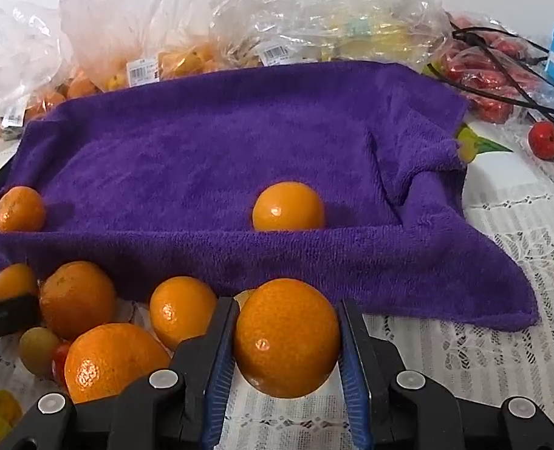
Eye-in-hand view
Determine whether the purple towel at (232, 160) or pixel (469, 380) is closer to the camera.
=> Pixel (469, 380)
